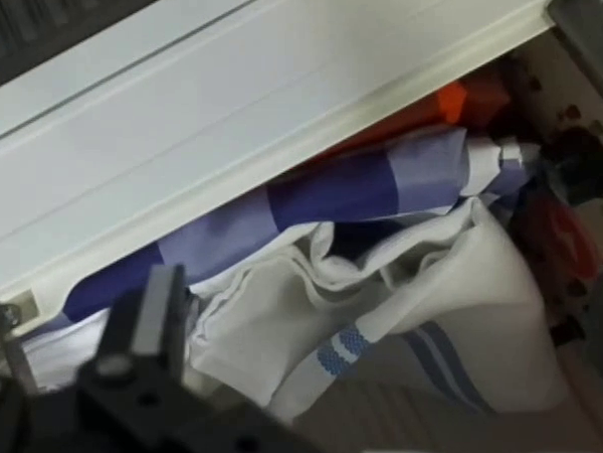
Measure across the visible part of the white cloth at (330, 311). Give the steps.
True size ≈ 14.5 cm
Opposite edges: (200, 316), (542, 304)
Apparent size = √((542 − 200)² + (316 − 304)²) = 342 px
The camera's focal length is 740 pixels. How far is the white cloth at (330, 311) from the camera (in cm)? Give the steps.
Depth = focal length × true size / apparent size = 740 × 14.5 / 342 = 31.4 cm
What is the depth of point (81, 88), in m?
0.23
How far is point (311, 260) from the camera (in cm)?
31.0
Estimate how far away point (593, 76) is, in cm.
22.4
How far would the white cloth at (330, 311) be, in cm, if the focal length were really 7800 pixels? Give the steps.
Depth = focal length × true size / apparent size = 7800 × 14.5 / 342 = 330.7 cm
